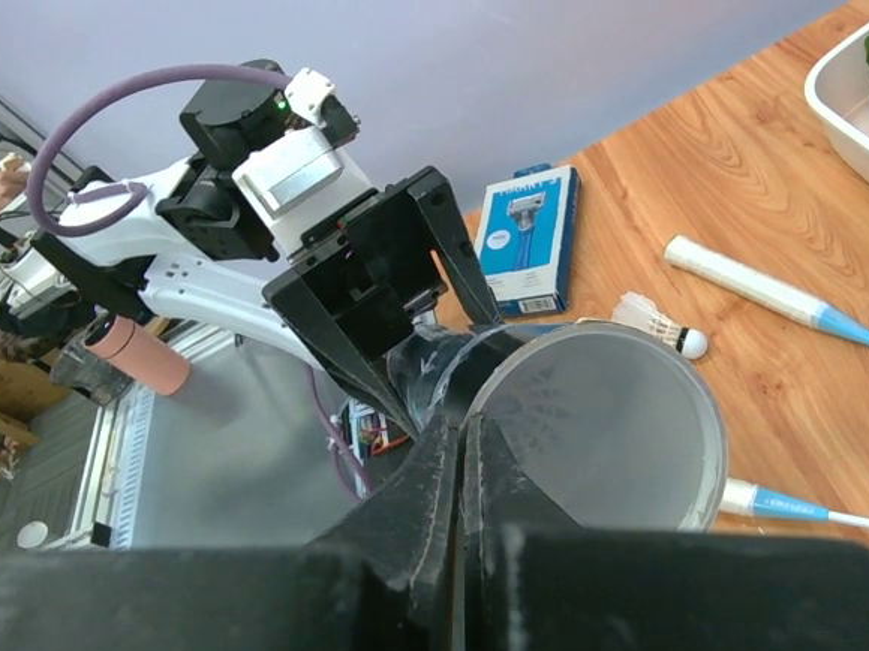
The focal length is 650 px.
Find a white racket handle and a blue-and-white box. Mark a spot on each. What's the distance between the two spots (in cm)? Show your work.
White racket handle: pixel (722, 270), depth: about 59.6 cm
Blue-and-white box: pixel (523, 243), depth: about 72.8 cm
Gap across the image: about 17.9 cm
Depth gap = 72.8 - 59.6 = 13.2 cm
Straight-line distance = sqrt(gap across the image^2 + depth gap^2) = sqrt(17.9^2 + 13.2^2) = 22.2 cm
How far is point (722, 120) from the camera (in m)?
0.728
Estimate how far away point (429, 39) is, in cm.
73.1
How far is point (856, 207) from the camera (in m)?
0.589
